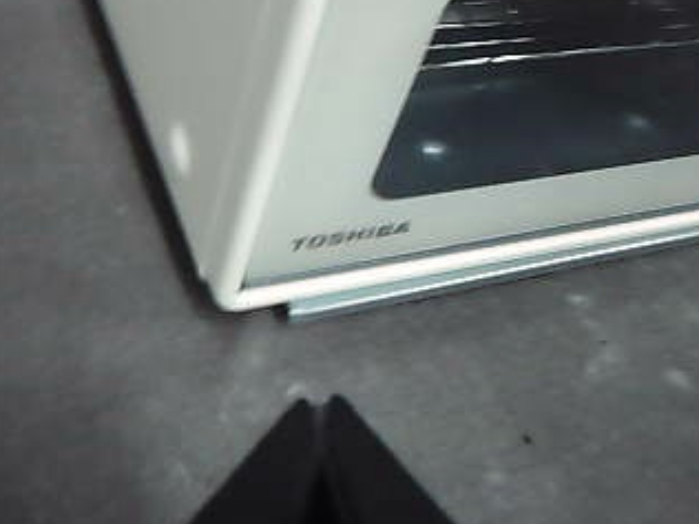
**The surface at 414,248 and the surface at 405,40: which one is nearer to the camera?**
surface at 405,40

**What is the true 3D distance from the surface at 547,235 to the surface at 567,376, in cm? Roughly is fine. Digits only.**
5

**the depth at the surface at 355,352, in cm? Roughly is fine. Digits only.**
36

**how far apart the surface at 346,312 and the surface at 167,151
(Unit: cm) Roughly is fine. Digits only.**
9

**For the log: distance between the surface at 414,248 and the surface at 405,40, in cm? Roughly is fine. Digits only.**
11

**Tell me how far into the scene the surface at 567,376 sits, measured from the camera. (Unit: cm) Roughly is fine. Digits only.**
37

